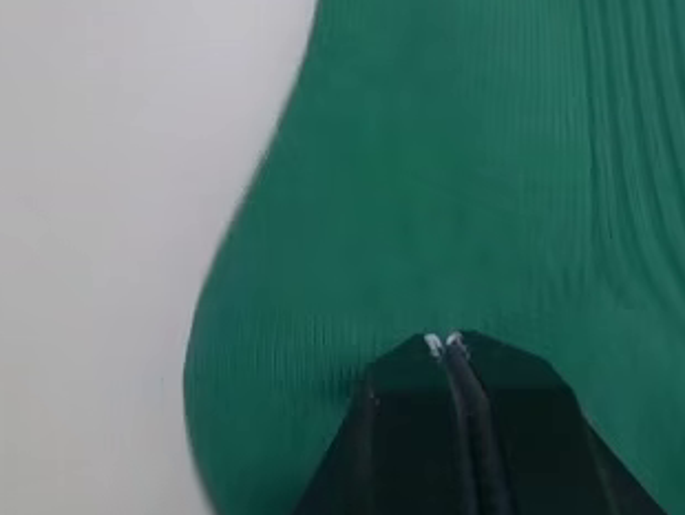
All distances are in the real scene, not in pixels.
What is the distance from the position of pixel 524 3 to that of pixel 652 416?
62 millimetres

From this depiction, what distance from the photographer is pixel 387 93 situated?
118 mm

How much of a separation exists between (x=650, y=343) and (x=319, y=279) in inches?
1.59

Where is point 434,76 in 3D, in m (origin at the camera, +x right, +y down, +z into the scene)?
(0.012, -0.024, 0.119)

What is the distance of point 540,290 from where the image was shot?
0.105m

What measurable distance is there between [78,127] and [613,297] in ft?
0.264

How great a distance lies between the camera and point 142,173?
4.91 inches

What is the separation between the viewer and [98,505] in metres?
0.107

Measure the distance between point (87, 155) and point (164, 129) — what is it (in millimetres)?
12

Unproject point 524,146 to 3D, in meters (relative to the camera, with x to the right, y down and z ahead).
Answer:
(0.024, -0.014, 0.114)

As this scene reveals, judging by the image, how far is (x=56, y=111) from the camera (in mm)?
132

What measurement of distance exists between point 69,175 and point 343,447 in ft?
0.235

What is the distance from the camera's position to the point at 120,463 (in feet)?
0.356

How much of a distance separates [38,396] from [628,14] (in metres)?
0.097

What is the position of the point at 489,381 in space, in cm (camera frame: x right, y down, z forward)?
(1.3, 1.2, 7.9)

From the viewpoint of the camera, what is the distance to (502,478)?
0.066 metres

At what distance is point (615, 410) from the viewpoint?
0.096 meters

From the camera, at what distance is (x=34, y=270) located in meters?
0.122
